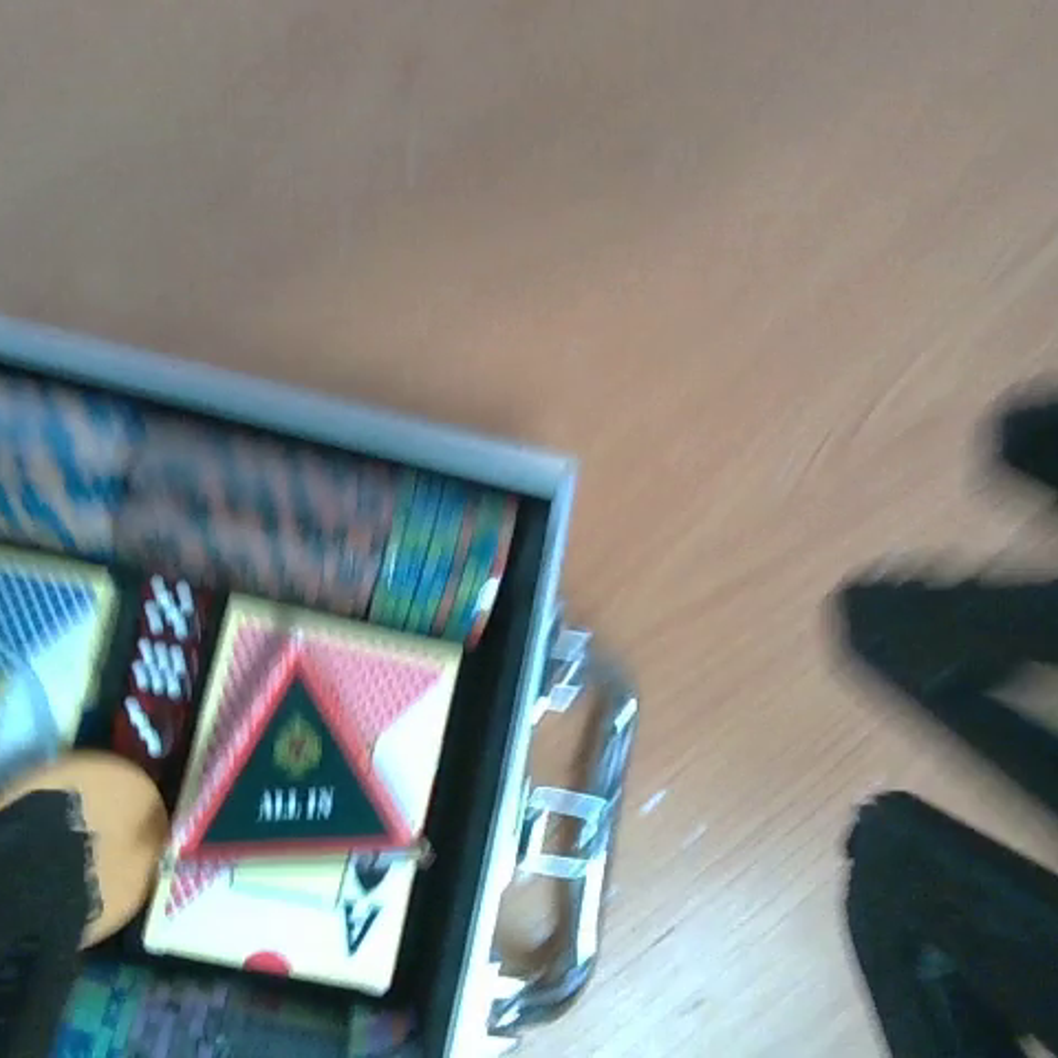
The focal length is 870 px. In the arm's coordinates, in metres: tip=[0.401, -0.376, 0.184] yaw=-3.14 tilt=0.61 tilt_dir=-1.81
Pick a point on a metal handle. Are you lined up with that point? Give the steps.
Metal handle: pixel (534, 1001)
Where the gripper would land if lowered straight down: (381, 738)
Gap right in the image ≈ 0.046 m
Gap up in the image ≈ -0.078 m
Image right, in the arm's axes = (cos(yaw), sin(yaw)) = (cos(-3.14), sin(-3.14)) = (-1.000, -0.002)
Image up, in the arm's axes = (-sin(yaw), cos(yaw)) = (0.002, -1.000)
Move = gap right × image right + gap up × image up = 0.046 × (-1.000, -0.002) + (-0.078) × (0.002, -1.000) = (-0.046, 0.078) m
Goal = tip + move = (0.401, -0.376) + (-0.046, 0.078) = (0.355, -0.298) m
Length of the move = √((-0.046)² + 0.078²) = 0.091 m
Lined up (within 0.02 m)? 0.091 ≥ 0.02, so no
